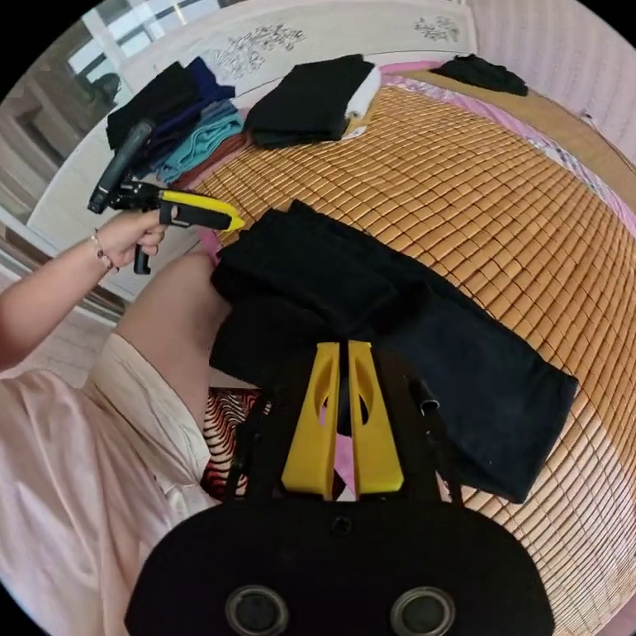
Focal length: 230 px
Estimate depth: the spot at (508, 262). Measure in inches. No need to be exact. Just the number. Answer: 12
What's the z-distance of the spot at (405, 144) from the camera in inches? No need to be exact. Just the number. Answer: 19
In this picture, how far from the camera is the spot at (491, 297) in inches? No need to be exact. Just the number. Answer: 12
What distance is the spot at (467, 189) from the camera at in inches? No need to be exact. Just the number. Answer: 15
I'd like the distance from the camera to the spot at (453, 200). Measure in inches. No need to be exact. Just the number. Answer: 15
